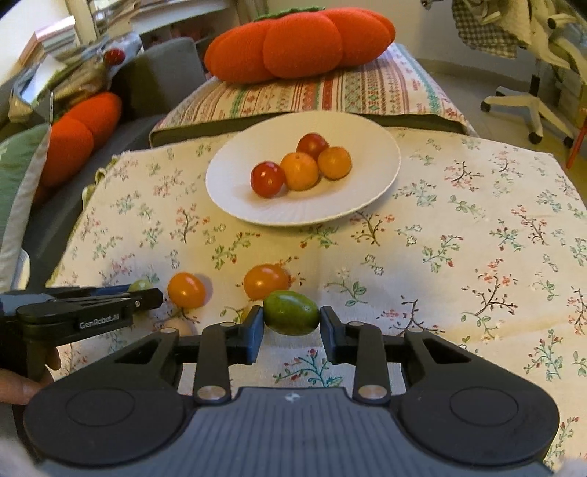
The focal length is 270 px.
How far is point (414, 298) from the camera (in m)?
0.202
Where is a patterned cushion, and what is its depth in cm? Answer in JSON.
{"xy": [390, 90], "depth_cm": 33.5}
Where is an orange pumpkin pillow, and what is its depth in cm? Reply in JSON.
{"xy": [292, 43], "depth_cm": 31.4}
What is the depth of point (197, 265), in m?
0.262
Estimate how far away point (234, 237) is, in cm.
27.3
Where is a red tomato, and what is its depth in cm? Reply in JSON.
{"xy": [268, 178], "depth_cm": 26.2}
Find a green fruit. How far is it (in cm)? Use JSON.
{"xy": [290, 313], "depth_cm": 13.5}
